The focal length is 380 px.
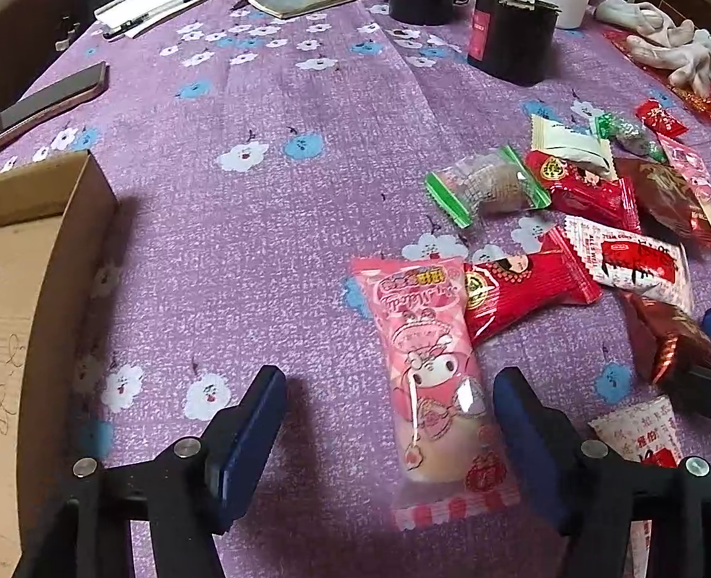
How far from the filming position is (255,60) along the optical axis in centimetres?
23.6

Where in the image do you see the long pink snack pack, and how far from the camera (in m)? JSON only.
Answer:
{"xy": [431, 376], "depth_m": 0.112}

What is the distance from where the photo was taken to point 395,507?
10.9 cm

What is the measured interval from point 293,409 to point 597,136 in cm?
22.9

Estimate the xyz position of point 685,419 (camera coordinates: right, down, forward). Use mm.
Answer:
(142, 61, 112)

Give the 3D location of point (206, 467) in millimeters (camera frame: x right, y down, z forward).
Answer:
(-33, 39, 73)

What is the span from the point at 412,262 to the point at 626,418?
10.4 centimetres

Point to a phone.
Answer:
[36,105]

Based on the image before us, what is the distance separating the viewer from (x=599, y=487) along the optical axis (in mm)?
58

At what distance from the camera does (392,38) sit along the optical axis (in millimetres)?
244

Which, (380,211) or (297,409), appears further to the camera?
(380,211)

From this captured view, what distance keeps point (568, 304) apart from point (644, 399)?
0.181 feet

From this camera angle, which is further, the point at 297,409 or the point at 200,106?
the point at 200,106

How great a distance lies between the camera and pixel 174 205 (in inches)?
6.73

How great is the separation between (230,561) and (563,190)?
20.4 cm

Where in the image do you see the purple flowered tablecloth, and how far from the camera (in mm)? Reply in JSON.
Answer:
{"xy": [284, 215], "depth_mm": 165}

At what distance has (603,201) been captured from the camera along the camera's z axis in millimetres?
150

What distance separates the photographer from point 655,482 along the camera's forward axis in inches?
2.23

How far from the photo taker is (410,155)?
0.593 feet

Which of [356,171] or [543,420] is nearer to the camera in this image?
[543,420]
